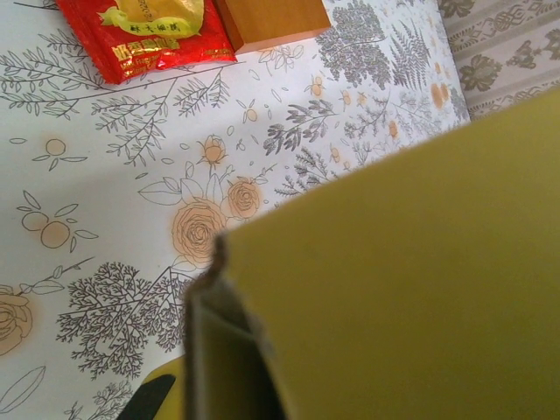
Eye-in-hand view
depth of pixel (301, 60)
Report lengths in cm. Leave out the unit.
30.5

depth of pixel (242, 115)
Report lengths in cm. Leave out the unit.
24.9

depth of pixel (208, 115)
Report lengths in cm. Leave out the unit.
22.8

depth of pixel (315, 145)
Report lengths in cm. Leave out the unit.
30.2

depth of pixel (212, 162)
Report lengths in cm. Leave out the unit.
22.5

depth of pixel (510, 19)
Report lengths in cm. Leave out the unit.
57.8

